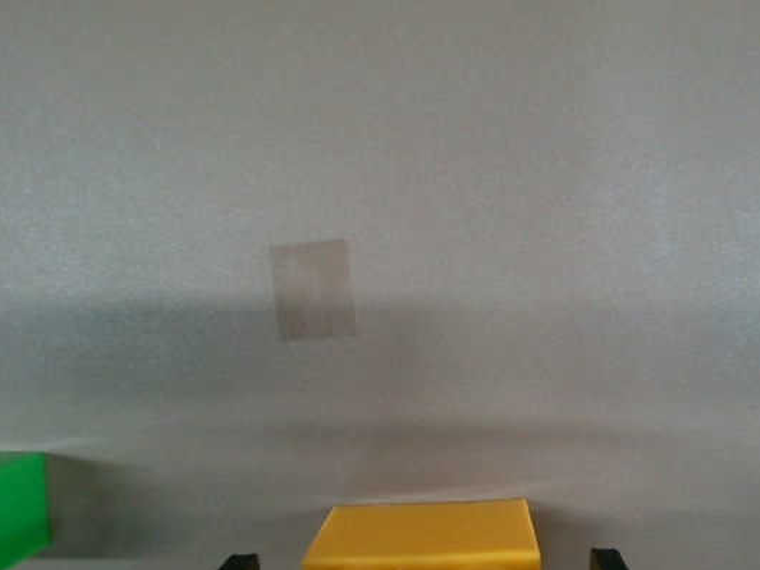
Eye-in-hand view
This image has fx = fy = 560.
**If air were blown at the green brick at (22, 471) from the outside inward toward the photo's middle, which way would the green brick at (22, 471) be pushed, right or left?**
right

**Would the NumPy slice img[:, :img.shape[1] // 2] include the green brick at (22, 471)?**
yes

